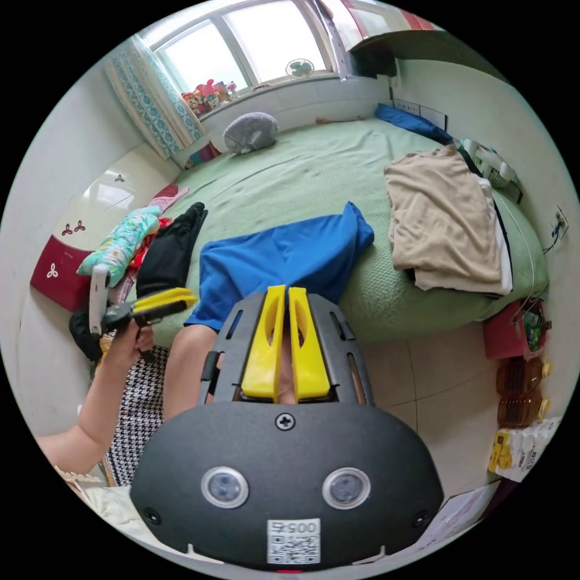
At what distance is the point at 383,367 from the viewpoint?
630 millimetres

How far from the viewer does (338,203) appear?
416mm

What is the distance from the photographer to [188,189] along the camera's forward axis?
96.2 centimetres

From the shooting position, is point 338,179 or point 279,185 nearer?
point 338,179

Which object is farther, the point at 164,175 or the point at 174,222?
the point at 164,175

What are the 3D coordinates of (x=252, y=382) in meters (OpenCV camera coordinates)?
(-0.016, 0.036, 0.062)

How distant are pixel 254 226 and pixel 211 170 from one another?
1.083m

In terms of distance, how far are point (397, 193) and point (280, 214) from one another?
1.076ft

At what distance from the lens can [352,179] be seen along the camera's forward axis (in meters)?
0.450

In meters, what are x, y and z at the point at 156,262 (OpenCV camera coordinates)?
(-0.474, -0.105, 0.474)

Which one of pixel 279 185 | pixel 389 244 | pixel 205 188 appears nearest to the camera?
pixel 389 244

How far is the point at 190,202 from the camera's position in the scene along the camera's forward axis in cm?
81.4

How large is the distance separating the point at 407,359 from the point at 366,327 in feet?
1.688

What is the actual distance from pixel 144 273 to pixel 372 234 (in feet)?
2.335

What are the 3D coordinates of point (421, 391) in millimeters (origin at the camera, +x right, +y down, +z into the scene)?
(561, 427, 525)

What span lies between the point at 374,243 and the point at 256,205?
1.379 ft

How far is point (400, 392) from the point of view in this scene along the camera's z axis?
560 mm

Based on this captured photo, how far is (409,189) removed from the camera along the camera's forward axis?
28.4cm

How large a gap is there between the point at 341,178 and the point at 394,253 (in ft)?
1.205

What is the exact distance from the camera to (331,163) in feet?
1.765

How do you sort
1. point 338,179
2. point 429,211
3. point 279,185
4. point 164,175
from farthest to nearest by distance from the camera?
point 164,175 → point 279,185 → point 338,179 → point 429,211

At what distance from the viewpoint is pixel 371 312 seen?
0.997 feet

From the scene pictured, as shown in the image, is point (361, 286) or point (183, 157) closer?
point (361, 286)
